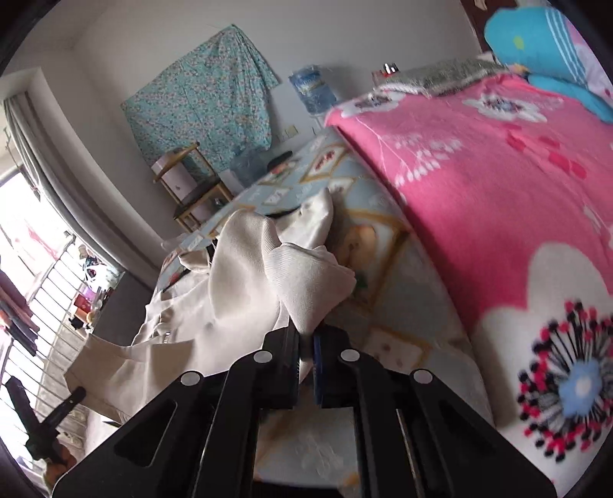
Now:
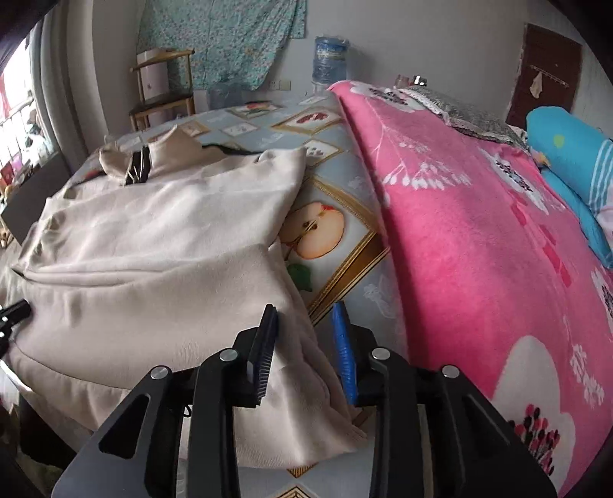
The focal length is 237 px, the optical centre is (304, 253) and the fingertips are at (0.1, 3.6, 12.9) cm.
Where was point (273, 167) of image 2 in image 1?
[312, 212]
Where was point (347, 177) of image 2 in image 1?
[367, 199]
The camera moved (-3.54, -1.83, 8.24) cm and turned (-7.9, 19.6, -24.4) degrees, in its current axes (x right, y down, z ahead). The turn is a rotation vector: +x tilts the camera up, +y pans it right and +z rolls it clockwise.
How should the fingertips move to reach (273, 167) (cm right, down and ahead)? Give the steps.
In image 1: (312, 212)
Lens distortion: too large to triangulate
Depth by eye ≈ 26.6 cm
Right of the camera ≈ -3.6 cm
Down from the camera ≈ -10.2 cm
Offset = (right, down, depth) − fingertips = (-3.6, -10.2, 26.6) − (0.1, 3.6, 12.9) = (-3.7, -13.8, 13.7) cm
Between the fingers? no
